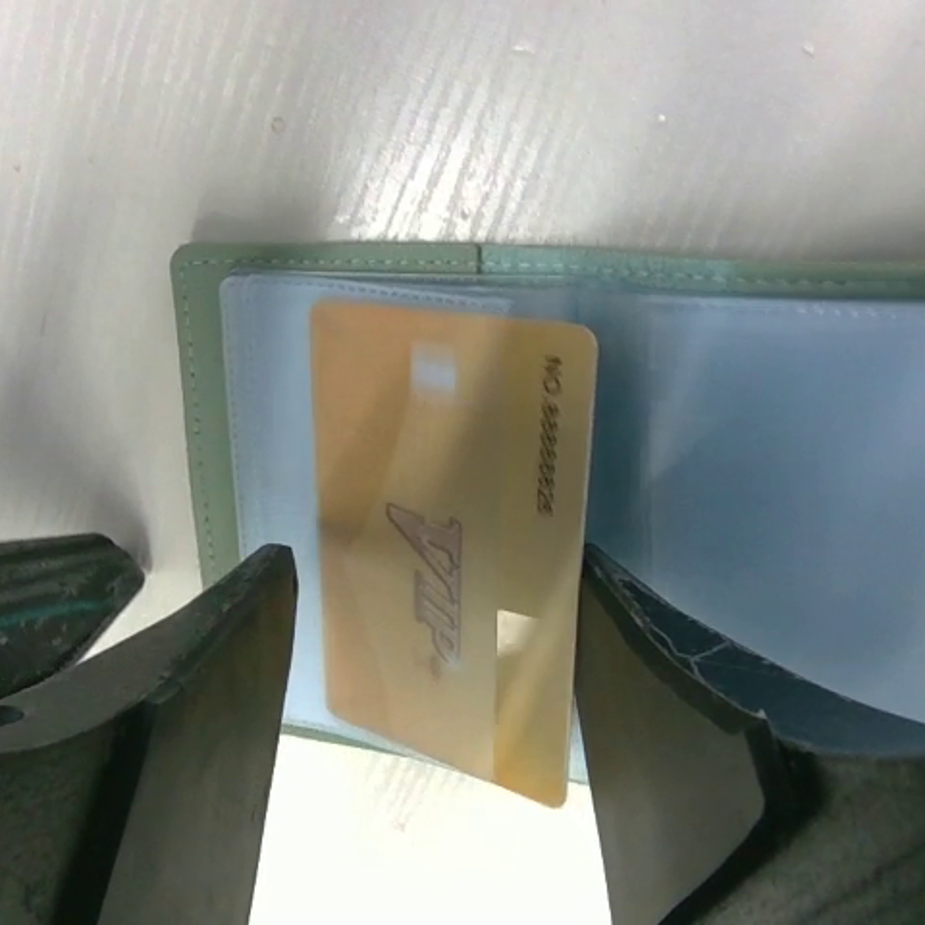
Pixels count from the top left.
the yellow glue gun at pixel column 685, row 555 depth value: no yellow glue gun in view
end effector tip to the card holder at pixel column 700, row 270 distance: 0.07 metres
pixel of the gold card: column 442, row 482
